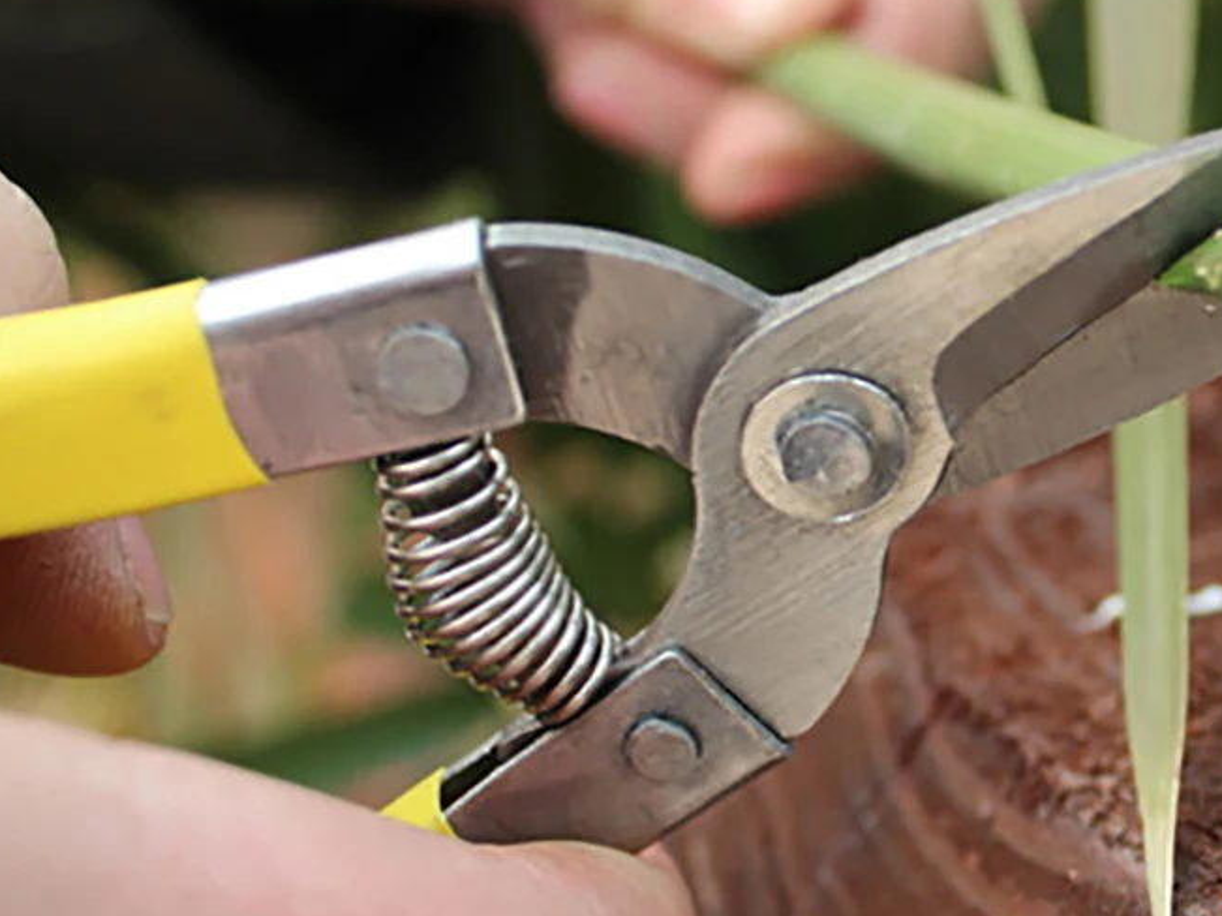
Question: Could you estimate how far the upper blade near x=1108, y=355 is from the camera? Report lengths in metres. Answer in JSON.
Answer: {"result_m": 0.220}

Question: Any idea how wide the pivot bolt near x=824, y=445 is? Report lengths in metres. Answer in JSON.
Answer: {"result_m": 0.013}

Question: What is the true 3D distance from the upper blade near x=1108, y=355 to the metal coil spring near x=485, y=579? Report lengths in metres. Answer in JSON.
Answer: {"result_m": 0.053}

Question: Depth estimate for the metal coil spring near x=485, y=579, please. Report lengths in metres. Answer in JSON.
Answer: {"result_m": 0.216}

